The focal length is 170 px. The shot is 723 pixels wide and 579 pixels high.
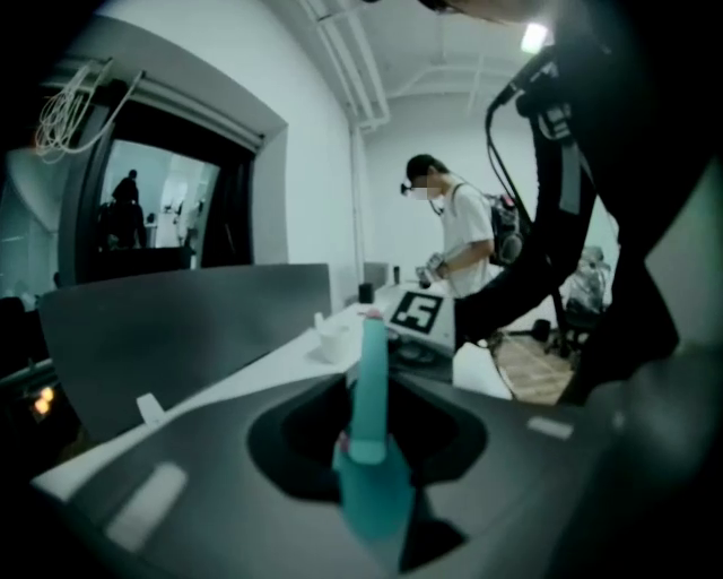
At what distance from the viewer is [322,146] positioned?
98.2 cm

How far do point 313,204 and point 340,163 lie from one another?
2.507 feet

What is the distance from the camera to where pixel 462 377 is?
30.9 cm

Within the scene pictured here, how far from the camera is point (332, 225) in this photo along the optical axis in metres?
1.201

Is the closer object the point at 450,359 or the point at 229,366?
the point at 450,359

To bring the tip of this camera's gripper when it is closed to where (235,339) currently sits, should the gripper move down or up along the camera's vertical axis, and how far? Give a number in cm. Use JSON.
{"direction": "down", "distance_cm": 6.1}

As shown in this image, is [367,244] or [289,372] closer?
[289,372]

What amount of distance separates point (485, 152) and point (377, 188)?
1.374 metres

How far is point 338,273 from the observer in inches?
50.93

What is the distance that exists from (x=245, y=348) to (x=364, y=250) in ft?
4.923

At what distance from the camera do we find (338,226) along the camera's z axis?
1302mm

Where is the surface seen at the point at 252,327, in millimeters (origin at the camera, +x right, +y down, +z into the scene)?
(-273, 94, 371)

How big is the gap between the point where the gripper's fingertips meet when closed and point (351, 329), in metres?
0.522

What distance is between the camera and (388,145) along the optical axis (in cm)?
170.7

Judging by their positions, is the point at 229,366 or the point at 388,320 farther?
the point at 229,366

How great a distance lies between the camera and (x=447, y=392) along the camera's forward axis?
0.061 m

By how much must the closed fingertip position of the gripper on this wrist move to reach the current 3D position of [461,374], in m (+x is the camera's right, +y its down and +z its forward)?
(0.206, 0.133, 0.208)

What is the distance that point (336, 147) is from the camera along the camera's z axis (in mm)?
1223

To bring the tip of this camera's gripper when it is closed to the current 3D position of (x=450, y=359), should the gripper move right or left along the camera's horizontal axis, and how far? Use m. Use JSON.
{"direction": "right", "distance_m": 0.088}

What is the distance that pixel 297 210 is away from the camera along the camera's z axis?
77.4 centimetres

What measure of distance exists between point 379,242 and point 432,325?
1.881 m

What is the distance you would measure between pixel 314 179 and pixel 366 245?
0.937 meters

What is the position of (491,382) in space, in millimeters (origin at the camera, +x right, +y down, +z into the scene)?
(265, 192, 274)

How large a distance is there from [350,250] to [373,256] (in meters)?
0.466

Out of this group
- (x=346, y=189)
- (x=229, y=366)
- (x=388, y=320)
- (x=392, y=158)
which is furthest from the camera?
(x=392, y=158)

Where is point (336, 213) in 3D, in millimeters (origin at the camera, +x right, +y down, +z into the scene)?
(-212, -598, 1256)

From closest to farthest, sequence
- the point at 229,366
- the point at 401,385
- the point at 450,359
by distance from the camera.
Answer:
the point at 401,385 < the point at 450,359 < the point at 229,366
